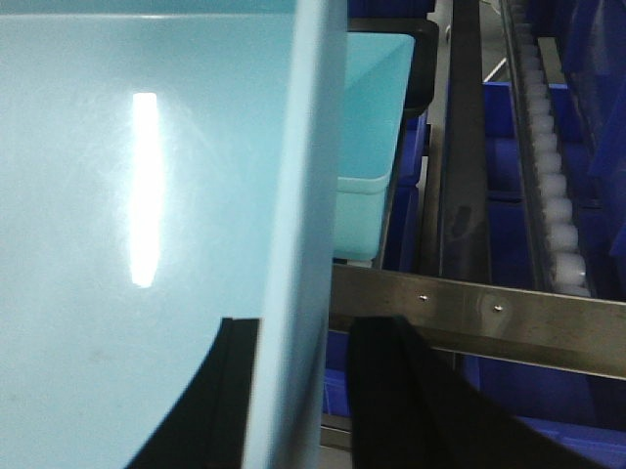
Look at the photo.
### Depth to the dark divider at (466, 148), please.
503 millimetres.

### What is the distance between the camera and the point at (422, 288)?
389 millimetres.

### Give me the depth of the point at (623, 187).
400 millimetres.

